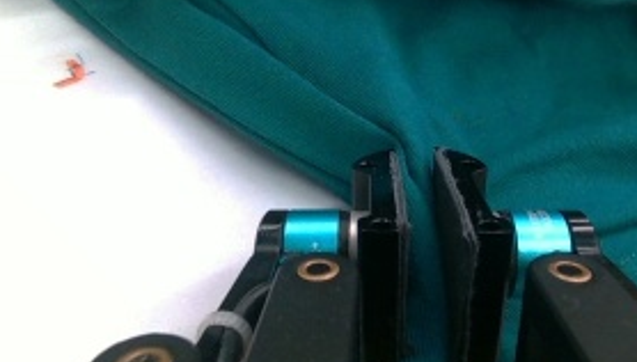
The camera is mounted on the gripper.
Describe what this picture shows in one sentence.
A black gripper with shiny blue parts is positioned over a teal cloth on a white surface, with a small orange-red mark or scrap at the upper left.
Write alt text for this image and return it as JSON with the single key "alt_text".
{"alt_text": "Close-up of a black and blue gripper with its jaws open over teal fabric on a white surface"}
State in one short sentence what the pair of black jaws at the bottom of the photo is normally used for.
The jaws are normally used for gripping and picking up objects.
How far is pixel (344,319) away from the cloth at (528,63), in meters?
0.12
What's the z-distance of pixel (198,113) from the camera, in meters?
0.13
